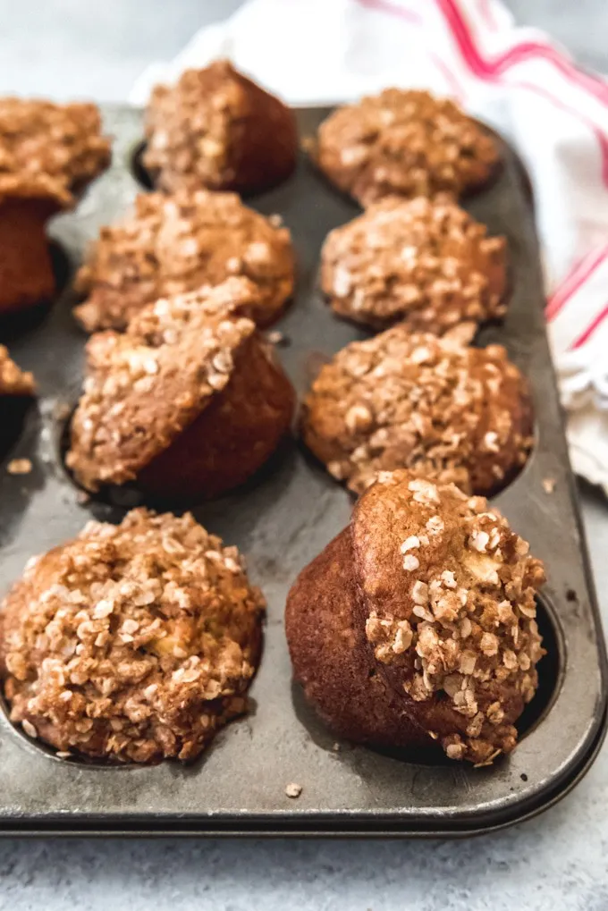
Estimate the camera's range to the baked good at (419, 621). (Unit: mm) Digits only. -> 352
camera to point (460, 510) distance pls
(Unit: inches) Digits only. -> 14.6
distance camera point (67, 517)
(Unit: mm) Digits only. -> 421
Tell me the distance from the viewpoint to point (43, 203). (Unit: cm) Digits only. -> 46.3
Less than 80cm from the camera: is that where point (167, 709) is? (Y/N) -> Y
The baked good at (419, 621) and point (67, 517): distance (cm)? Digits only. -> 12.8
